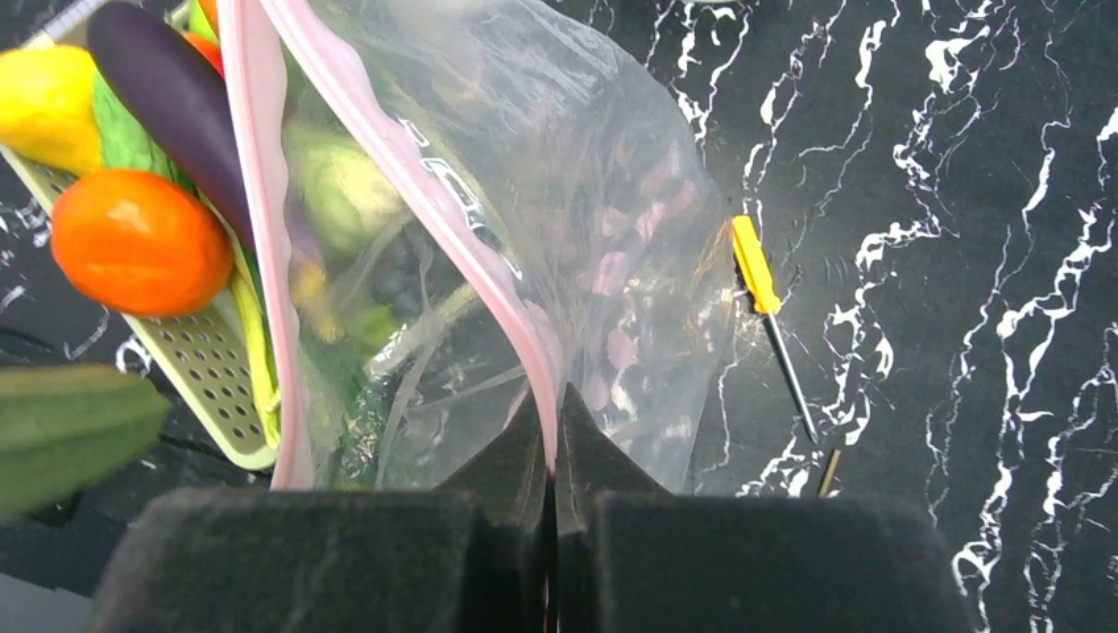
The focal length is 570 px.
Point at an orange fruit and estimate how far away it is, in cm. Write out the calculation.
Position in the image: (141, 251)
Opposite edges: (109, 306), (171, 182)
Span in the image = √((171 - 109)² + (306 - 182)²) = 139 px
Real span ≈ 7.3 cm
Depth = focal length · real span / span in the image = 570 · 7.3 / 139 = 29.9 cm
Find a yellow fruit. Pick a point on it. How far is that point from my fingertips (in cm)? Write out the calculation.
Where the fingertips would meet: pixel (529, 390), depth ≈ 14.9 cm
Yellow fruit: pixel (48, 128), depth ≈ 31.9 cm
Forward = object depth - fingertip depth = 31.9 - 14.9 = 17.0 cm
Right of the fingertips ≈ -28.1 cm
Down from the fingertips ≈ -12.7 cm
Total distance = √(forward² + right² + down²) = √(17.0² + (-28.1)² + (-12.7)²) = 35.2 cm
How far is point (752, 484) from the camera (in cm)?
39.3
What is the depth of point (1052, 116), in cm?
40.3
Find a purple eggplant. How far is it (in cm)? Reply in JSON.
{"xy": [165, 82], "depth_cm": 28.3}
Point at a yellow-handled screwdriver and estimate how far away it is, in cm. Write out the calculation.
Position in the image: (746, 243)
Opposite edges: (736, 216), (815, 442)
Span in the image = √((815 - 736)² + (442 - 216)²) = 239 px
Real span ≈ 16.4 cm
Depth = focal length · real span / span in the image = 570 · 16.4 / 239 = 39.1 cm
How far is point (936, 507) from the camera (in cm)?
38.7
